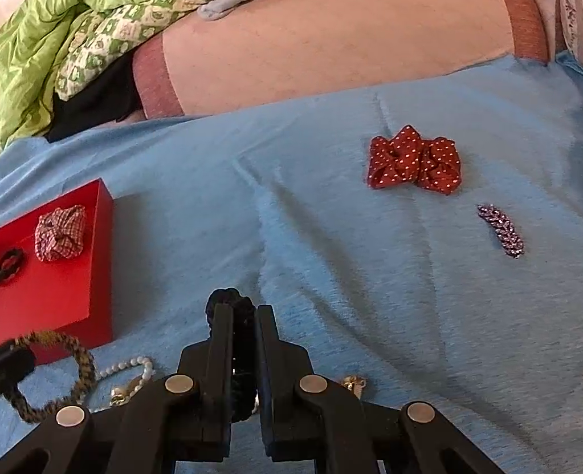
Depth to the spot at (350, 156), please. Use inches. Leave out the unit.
14.5
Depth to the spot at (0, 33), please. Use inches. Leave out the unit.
20.9
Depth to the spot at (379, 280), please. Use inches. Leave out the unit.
9.7
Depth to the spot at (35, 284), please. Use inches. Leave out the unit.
12.3
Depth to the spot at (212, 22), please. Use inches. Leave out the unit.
20.0
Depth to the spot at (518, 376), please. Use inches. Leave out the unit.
6.6
